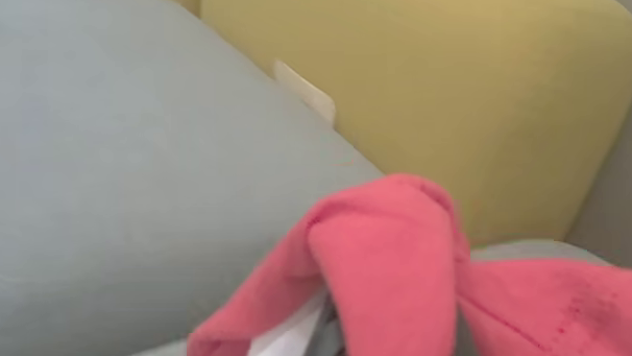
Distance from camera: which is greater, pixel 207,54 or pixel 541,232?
pixel 207,54
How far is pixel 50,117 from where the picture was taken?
72.2 centimetres
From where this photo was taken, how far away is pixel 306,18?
104.6 centimetres
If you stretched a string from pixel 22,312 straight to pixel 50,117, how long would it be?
31.6 centimetres
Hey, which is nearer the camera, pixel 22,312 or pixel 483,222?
pixel 22,312
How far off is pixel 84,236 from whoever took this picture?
54.2 centimetres
